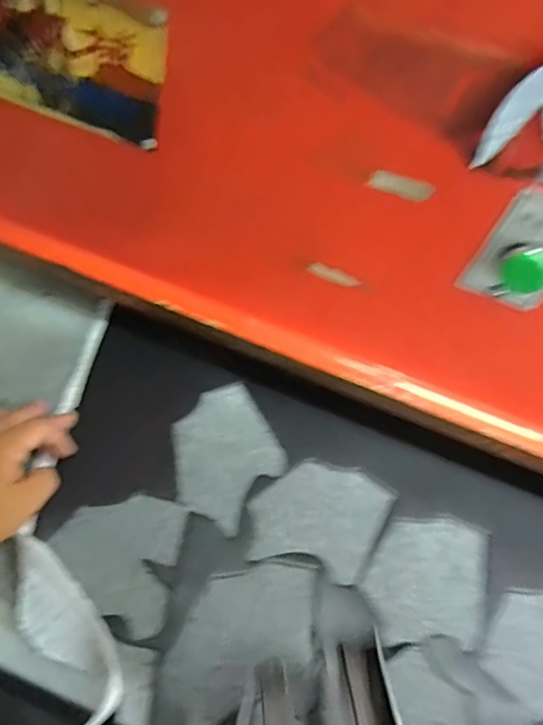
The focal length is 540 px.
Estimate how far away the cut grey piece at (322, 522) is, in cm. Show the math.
Endpoints: (250, 501), (378, 534)
Real size ≈ 12.2 cm
Size in pixels = √((378 − 250)² + (534 − 501)²) = 132 px
Distance = focal length × real size ÷ size in pixels = 540 × 12.2 ÷ 132 = 49.9 cm
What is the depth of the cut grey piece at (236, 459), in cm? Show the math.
Endpoints: (256, 404), (180, 503)
Real size ≈ 12.0 cm
Size in pixels = √((256 − 180)² + (503 − 404)²) = 125 px
Distance = focal length × real size ÷ size in pixels = 540 × 12.0 ÷ 125 = 51.8 cm
